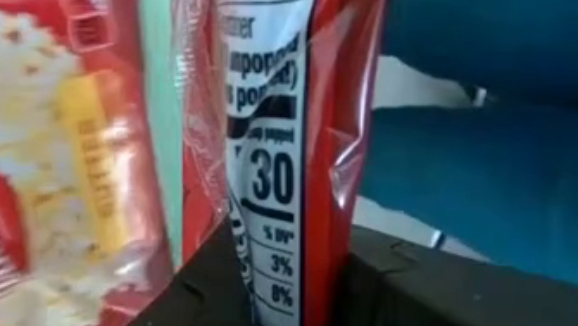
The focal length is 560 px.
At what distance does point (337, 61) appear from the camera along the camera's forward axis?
65mm

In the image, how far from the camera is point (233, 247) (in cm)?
8.3

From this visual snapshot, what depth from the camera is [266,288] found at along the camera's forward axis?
7.1cm

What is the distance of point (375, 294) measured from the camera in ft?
0.22

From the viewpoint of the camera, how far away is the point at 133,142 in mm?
164

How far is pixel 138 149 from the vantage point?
165 millimetres

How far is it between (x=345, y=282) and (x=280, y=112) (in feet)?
0.07

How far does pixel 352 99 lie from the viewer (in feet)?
0.22

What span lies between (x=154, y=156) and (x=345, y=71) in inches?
4.65

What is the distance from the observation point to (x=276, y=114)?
6.6 centimetres

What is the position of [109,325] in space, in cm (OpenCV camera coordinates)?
(-5.7, 5.2, 17.4)

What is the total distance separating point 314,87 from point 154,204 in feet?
0.40

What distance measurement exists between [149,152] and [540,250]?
0.43 m

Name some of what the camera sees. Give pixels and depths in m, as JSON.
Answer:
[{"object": "flat red plastic packet", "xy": [287, 118], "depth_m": 0.066}]

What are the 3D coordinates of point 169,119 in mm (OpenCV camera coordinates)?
(-38, -14, 174)
